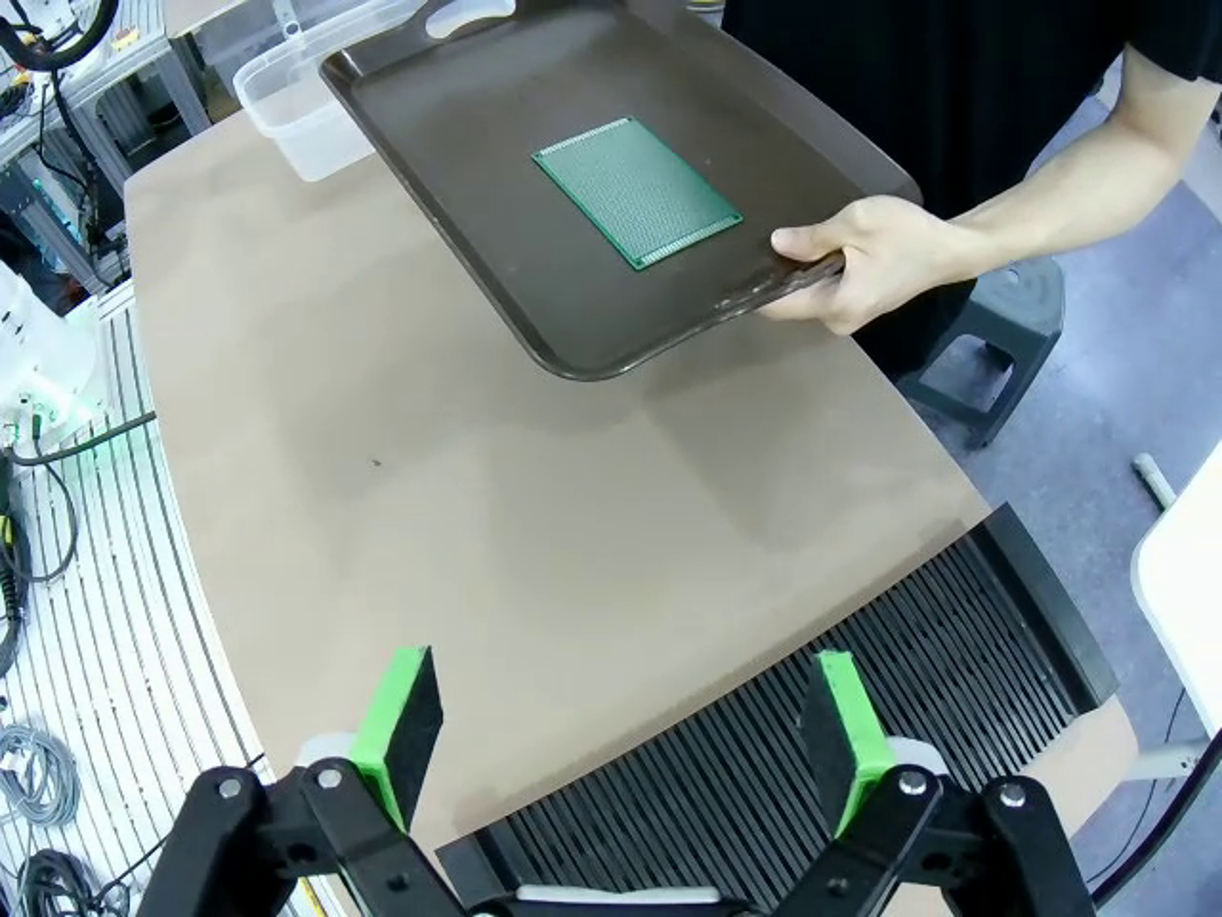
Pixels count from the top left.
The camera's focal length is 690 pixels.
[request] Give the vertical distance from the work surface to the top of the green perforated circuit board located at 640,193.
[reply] 173 millimetres
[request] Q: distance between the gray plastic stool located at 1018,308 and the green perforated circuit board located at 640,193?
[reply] 1076 millimetres
